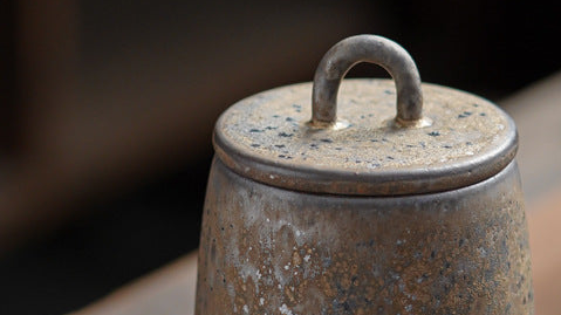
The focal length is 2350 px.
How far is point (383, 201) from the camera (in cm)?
57.5
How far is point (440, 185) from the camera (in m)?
0.576
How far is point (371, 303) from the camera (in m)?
0.579
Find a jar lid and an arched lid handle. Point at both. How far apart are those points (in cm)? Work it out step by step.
Jar lid: at (365, 129), depth ≈ 59.6 cm
Arched lid handle: at (367, 55), depth ≈ 58.5 cm
Gap across the image ≈ 1.8 cm
Depth gap = 59.6 - 58.5 = 1.1 cm
Total distance = sqrt(gap across the image^2 + depth gap^2) = sqrt(1.8^2 + 1.1^2) = 2.1 cm
